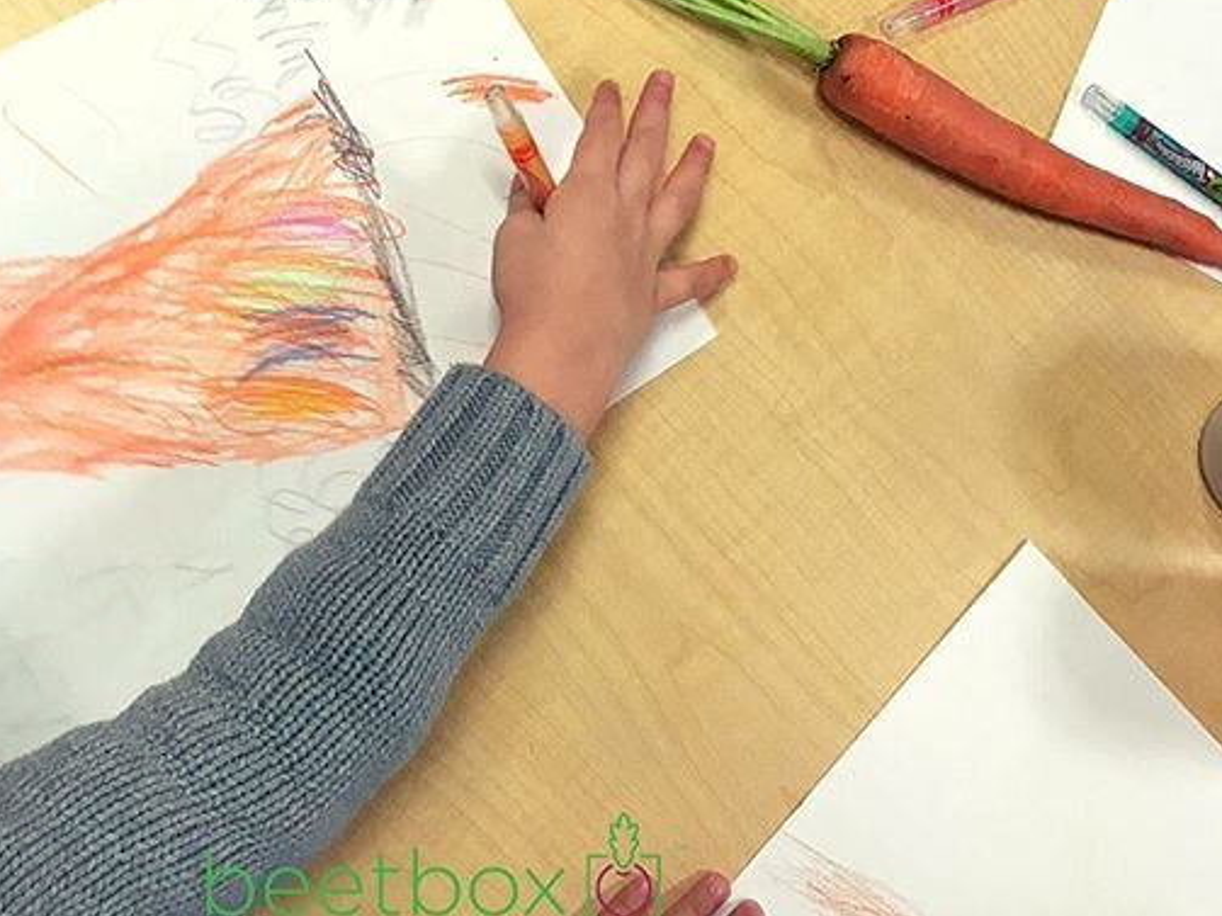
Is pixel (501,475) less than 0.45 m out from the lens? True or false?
false
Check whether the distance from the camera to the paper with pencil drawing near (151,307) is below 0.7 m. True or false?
false
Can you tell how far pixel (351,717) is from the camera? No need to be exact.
0.81 m
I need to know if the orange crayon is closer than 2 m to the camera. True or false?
true
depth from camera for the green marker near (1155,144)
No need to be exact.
0.91 m
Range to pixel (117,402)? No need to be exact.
0.85 m
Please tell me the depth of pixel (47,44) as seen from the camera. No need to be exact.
0.89 m
